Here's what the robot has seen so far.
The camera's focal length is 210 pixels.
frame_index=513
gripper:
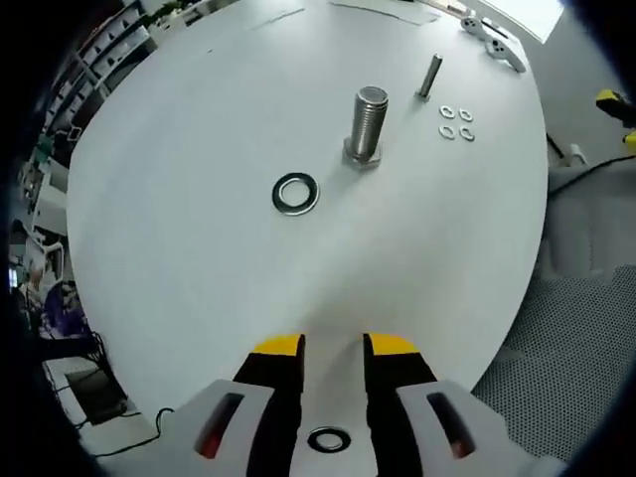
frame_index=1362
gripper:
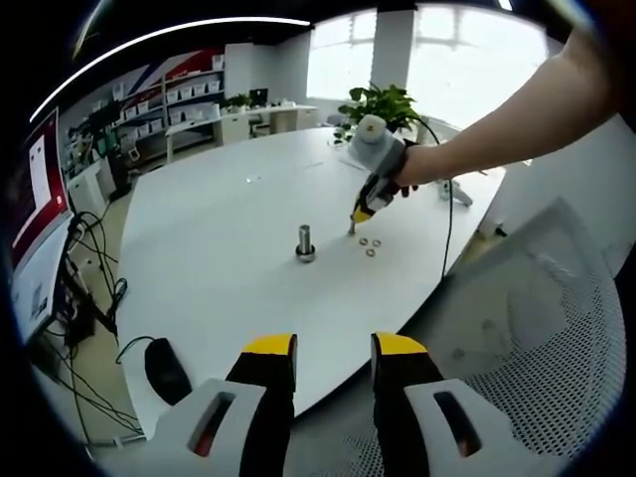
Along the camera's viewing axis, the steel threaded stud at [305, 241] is 35.3 centimetres out.
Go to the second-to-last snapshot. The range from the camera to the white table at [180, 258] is 14.8 centimetres.
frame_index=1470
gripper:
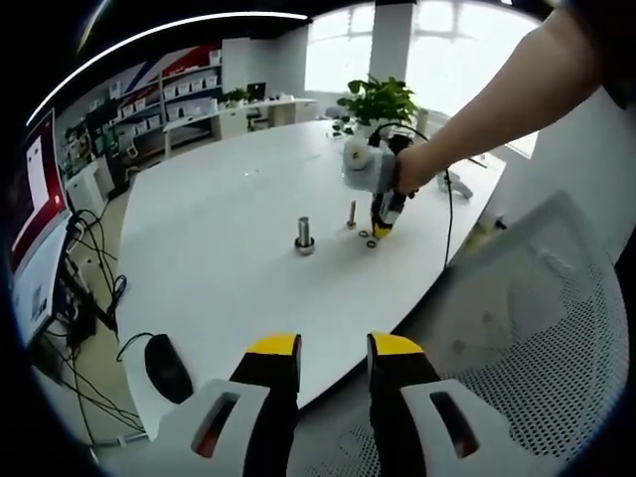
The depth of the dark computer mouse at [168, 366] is 18.3 centimetres.
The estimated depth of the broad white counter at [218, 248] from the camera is 37.3 centimetres.
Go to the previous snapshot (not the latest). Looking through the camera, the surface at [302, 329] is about 28.0 centimetres away.
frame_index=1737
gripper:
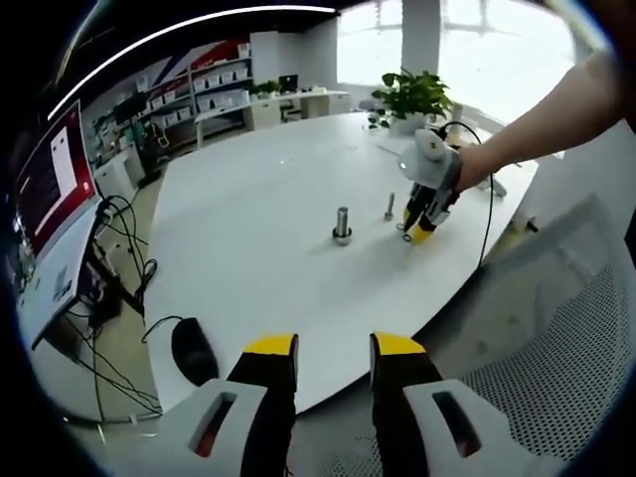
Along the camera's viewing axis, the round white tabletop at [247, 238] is 39.4 centimetres out.
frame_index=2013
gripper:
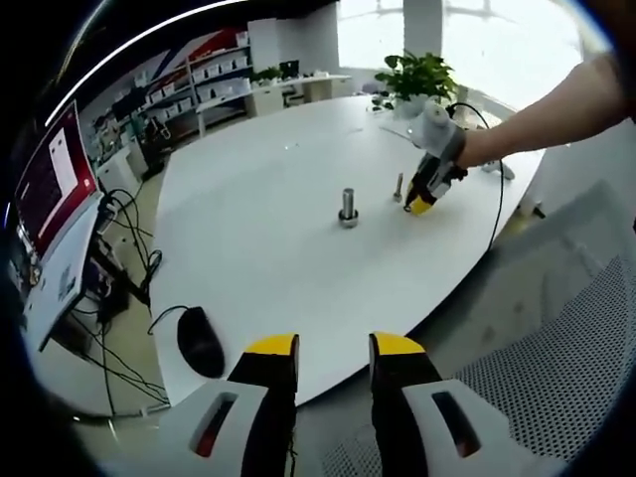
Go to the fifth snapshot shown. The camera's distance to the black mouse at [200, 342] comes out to 22.1 centimetres.
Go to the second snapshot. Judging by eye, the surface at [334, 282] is 34.7 centimetres from the camera.
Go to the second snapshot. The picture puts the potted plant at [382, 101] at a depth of 85.3 centimetres.
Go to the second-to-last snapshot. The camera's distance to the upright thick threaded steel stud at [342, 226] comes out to 35.3 centimetres.
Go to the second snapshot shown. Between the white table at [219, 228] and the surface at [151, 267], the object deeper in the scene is the white table at [219, 228].
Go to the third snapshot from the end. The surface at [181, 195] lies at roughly 52.2 centimetres from the camera.
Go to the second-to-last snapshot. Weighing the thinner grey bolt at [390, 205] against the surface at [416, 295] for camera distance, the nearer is the surface at [416, 295].
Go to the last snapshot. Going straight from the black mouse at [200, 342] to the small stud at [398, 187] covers 42.5 centimetres.
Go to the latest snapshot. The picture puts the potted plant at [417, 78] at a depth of 68.5 centimetres.
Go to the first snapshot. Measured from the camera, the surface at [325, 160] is 16.0 centimetres away.
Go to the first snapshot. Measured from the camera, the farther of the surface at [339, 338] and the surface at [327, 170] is the surface at [327, 170].
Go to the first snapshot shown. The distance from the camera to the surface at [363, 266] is 14.5 centimetres.
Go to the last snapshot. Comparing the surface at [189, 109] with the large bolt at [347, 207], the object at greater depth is the surface at [189, 109].
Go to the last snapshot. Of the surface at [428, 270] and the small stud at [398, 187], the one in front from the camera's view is the surface at [428, 270].
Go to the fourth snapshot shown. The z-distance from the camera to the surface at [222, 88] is 350.3 centimetres.
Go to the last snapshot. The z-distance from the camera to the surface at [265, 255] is 33.8 centimetres.
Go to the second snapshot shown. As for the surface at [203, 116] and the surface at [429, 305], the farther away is the surface at [203, 116].
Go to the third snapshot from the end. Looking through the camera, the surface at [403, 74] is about 189.5 centimetres away.
